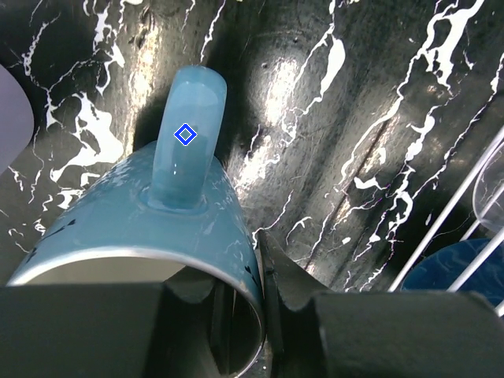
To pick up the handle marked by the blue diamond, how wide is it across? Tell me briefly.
0.015 metres or so.
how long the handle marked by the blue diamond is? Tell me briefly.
around 0.040 metres
